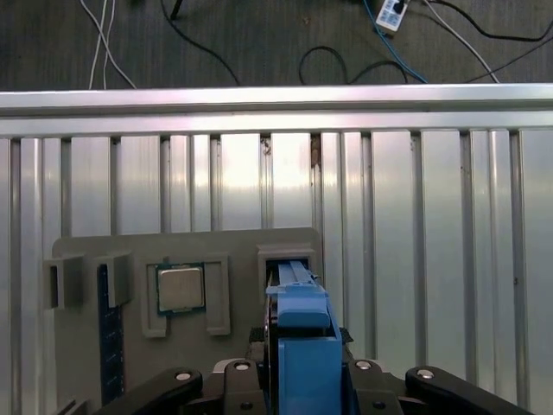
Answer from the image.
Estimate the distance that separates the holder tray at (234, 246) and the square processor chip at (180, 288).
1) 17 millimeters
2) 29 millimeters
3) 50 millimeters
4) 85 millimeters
3
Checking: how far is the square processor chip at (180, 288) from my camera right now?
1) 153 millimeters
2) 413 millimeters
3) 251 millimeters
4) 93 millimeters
3
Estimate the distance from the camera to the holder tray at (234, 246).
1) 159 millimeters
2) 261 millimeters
2
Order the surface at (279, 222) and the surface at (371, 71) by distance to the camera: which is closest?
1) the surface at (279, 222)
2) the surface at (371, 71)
1
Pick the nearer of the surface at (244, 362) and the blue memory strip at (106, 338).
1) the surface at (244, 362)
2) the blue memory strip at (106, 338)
1
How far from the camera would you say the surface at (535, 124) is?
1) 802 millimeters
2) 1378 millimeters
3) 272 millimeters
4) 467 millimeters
3
